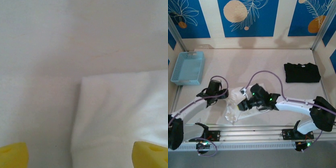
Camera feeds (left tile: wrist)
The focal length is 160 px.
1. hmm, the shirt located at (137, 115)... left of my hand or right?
right
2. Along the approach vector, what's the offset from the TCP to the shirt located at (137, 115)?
0.065 m
